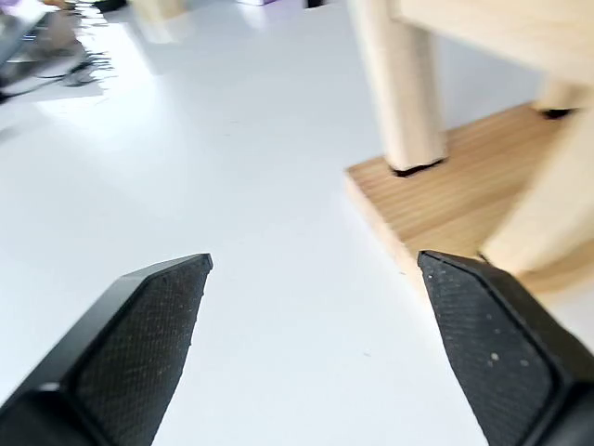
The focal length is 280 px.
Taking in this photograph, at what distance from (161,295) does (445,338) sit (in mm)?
82

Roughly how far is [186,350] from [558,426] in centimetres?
9.1

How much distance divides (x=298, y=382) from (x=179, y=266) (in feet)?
0.36

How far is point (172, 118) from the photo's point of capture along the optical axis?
39.2 centimetres

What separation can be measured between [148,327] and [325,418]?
115 millimetres

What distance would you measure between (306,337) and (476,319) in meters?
0.12

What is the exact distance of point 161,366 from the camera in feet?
0.24

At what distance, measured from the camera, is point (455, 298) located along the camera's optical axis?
79mm

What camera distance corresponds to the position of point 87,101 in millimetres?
470

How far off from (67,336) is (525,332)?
9.1cm

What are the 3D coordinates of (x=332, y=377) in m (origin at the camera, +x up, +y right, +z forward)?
(-0.076, 0.015, 0.157)

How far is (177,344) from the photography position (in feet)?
0.26

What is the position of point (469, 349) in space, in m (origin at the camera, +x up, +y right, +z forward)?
(-0.028, 0.042, 0.073)

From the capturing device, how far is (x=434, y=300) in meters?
0.09

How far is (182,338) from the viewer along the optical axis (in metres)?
0.08

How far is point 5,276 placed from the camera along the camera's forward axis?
24.9cm

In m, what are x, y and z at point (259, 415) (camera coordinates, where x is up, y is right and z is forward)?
(-0.093, -0.025, 0.151)

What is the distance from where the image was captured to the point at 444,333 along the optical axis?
0.283ft
